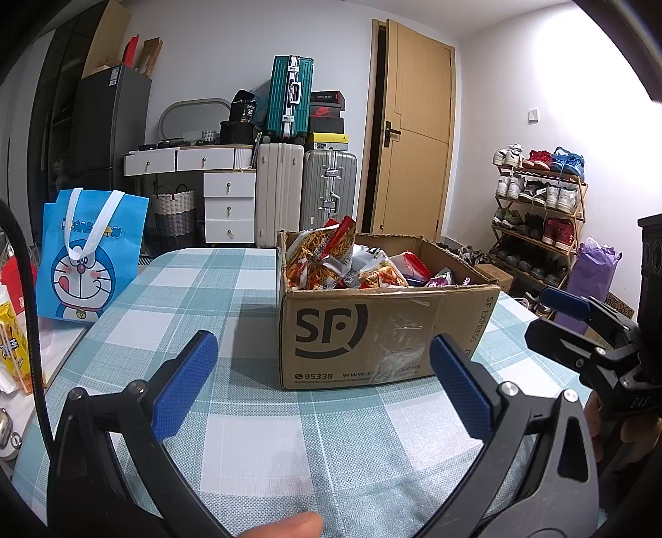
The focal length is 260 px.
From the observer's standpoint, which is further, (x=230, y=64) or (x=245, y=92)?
(x=230, y=64)

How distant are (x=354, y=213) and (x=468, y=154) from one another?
4.478 ft

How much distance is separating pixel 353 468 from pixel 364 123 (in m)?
2.43

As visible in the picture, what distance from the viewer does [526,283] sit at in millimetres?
1336

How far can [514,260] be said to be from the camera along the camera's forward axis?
4.655 feet

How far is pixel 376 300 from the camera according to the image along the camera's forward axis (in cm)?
18.7

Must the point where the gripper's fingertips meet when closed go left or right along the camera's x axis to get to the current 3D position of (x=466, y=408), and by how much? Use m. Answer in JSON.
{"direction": "right", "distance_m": 0.048}

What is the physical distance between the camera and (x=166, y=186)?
168.3 cm

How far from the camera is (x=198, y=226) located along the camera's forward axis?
177.3 cm

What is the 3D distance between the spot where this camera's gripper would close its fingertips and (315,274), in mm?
77

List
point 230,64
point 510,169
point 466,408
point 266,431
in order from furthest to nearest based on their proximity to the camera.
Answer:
point 230,64
point 510,169
point 266,431
point 466,408

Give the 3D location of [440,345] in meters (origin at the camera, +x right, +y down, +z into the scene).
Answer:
(0.047, 0.034, 0.091)

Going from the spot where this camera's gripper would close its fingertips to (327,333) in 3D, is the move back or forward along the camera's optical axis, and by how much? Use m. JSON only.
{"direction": "forward", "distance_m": 0.064}

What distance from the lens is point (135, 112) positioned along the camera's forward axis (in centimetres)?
144.8

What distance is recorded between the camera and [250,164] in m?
1.65

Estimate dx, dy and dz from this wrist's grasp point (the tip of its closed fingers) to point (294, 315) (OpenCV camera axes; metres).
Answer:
(-0.021, 0.005, 0.054)

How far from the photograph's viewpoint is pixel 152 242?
163.7cm

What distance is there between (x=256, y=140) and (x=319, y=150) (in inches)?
18.41

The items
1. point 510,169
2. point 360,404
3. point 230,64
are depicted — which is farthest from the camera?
point 230,64

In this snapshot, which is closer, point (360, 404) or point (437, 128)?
point (360, 404)

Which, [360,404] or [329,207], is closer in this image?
[360,404]

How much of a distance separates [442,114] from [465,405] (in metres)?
2.79

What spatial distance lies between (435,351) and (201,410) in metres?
0.20

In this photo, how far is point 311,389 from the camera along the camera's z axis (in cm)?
22.6

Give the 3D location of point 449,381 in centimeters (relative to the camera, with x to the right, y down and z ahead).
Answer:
(4.7, 4.6, 8.0)

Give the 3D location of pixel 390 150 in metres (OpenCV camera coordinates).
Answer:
(0.587, -0.975, 2.052)

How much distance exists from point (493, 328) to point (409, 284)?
19.8 cm
